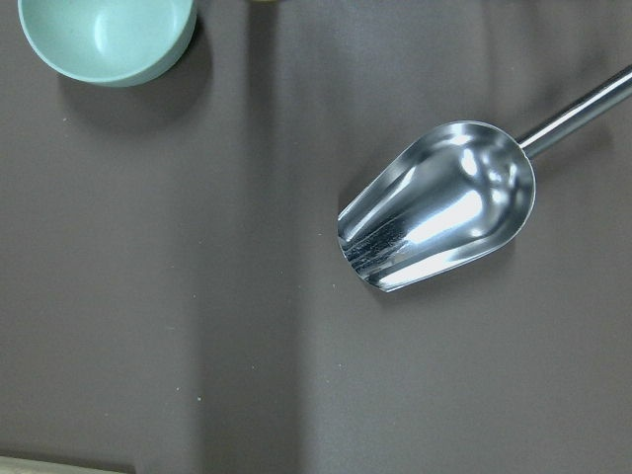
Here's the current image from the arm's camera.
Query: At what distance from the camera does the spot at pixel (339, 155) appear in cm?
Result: It's roughly 37.0 cm from the lens.
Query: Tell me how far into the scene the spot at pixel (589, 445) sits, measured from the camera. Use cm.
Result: Depth: 34.6 cm.
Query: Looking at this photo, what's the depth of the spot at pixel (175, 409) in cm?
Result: Maybe 37.0 cm.
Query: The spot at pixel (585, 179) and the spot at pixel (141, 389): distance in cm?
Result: approx 39.1 cm
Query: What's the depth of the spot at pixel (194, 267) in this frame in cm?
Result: The spot at pixel (194, 267) sits about 37.5 cm away.
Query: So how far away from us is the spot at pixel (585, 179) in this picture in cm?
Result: That's 35.5 cm.
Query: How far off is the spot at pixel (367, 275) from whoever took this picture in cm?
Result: That's 35.6 cm.
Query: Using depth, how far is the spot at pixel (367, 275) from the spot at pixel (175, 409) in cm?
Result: I get 19.0 cm.
